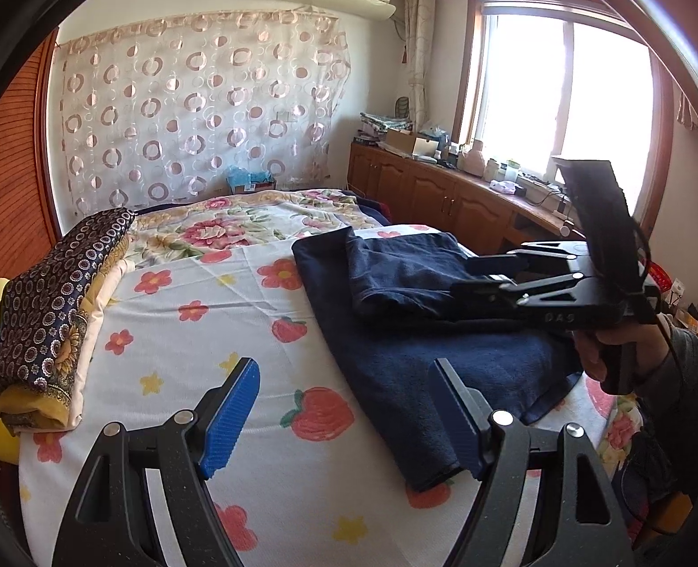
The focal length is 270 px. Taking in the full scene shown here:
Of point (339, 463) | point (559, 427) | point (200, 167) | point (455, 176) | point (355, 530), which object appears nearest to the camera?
point (355, 530)

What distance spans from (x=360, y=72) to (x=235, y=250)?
7.170ft

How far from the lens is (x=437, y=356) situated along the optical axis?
207 mm

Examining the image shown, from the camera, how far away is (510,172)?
1.34m

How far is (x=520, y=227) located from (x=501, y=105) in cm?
99.7

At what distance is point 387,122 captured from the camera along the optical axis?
5.930ft

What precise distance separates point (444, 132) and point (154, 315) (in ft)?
6.74

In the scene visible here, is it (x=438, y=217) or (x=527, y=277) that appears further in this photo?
(x=438, y=217)

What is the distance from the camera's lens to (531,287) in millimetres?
161

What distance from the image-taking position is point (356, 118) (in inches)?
77.50

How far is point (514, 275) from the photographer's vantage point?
215 mm

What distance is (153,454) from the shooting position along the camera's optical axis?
0.05 metres

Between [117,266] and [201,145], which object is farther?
[201,145]

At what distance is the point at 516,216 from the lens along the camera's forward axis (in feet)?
3.68

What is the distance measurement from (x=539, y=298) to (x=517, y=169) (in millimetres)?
1616

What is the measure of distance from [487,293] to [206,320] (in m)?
0.25

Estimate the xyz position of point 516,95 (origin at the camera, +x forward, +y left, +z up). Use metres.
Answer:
(1.236, -1.108, 1.254)

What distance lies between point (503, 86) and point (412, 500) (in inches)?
84.38

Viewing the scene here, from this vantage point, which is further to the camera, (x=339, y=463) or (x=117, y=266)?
(x=117, y=266)

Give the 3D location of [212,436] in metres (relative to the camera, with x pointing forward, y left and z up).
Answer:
(0.064, 0.040, -0.044)

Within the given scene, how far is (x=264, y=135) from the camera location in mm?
1712

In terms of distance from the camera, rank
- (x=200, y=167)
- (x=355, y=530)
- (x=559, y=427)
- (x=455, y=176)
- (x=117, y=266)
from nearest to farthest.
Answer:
1. (x=355, y=530)
2. (x=559, y=427)
3. (x=117, y=266)
4. (x=455, y=176)
5. (x=200, y=167)

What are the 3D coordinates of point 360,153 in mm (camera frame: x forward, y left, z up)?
(2031, -94, 1039)
